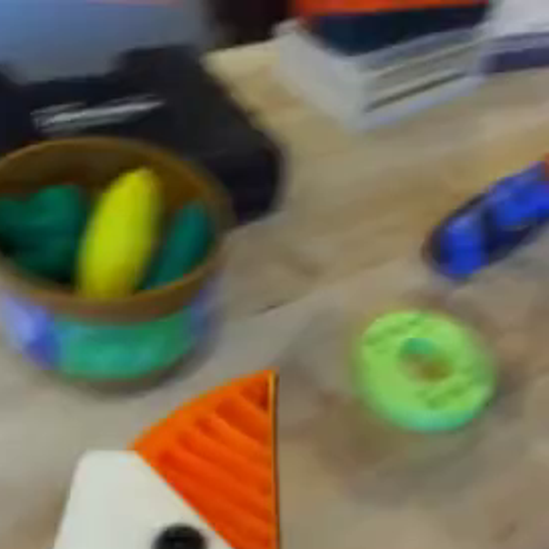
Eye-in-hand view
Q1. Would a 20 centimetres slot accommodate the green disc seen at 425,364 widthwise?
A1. yes

